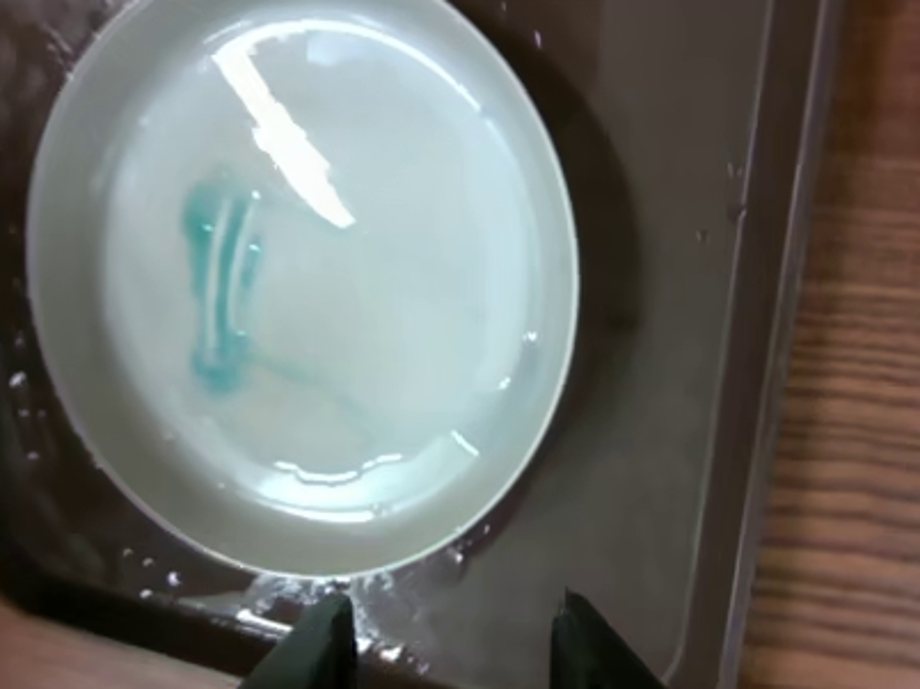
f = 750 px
How should I move, left or right, to get my gripper in line with the tray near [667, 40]? Tell me briefly.
=> My answer: right.
Depth estimate for the tray, please. Tell me briefly.
=> About 19.5 centimeters.
Before grasping, in my camera's picture, do I need to go up or down to point straight at the tray? Answer in a sentence.
=> It's up.
